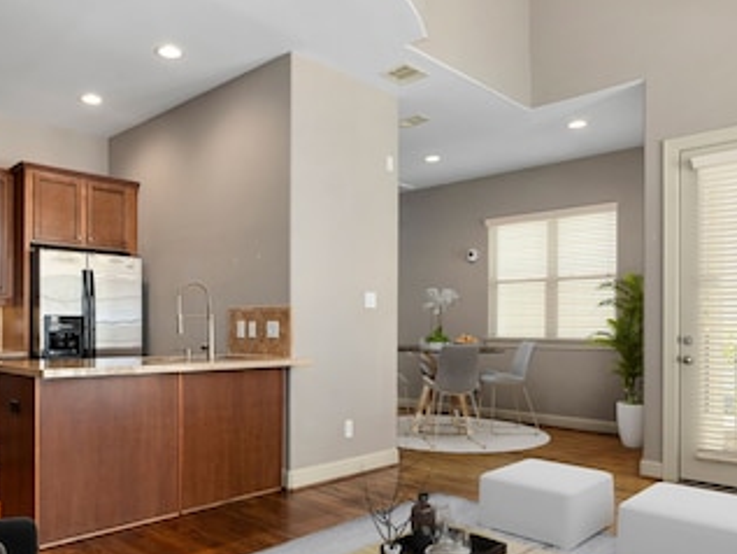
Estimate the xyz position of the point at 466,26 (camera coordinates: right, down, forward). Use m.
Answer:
(0.68, -1.83, 4.83)

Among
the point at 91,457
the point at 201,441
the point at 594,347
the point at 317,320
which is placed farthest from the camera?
the point at 594,347

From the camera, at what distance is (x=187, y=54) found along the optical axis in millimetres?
4257

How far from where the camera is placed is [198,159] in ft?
16.5

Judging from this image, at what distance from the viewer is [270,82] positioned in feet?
14.5

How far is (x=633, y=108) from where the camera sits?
18.1 ft

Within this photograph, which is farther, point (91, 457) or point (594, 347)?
point (594, 347)

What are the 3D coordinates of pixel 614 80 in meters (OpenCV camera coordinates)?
(1.82, -1.46, 5.06)

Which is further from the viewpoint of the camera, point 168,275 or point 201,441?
point 168,275

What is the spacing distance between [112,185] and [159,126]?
68cm

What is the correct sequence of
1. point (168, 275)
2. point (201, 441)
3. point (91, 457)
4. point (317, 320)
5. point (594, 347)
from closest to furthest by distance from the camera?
point (91, 457), point (201, 441), point (317, 320), point (168, 275), point (594, 347)

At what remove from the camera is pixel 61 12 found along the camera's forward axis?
3623mm

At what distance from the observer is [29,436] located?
2.90 m

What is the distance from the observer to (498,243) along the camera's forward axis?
7.77 meters

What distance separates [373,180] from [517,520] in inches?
107

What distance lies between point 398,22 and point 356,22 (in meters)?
0.25

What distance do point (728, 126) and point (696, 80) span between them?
16.5 inches

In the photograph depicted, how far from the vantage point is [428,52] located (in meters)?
4.46

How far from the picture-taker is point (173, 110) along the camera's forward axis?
532 cm

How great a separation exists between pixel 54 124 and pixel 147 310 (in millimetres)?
1981

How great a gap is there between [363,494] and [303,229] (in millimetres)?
1848

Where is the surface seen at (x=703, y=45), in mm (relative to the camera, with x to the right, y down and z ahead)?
(2276, -1577, 4718)
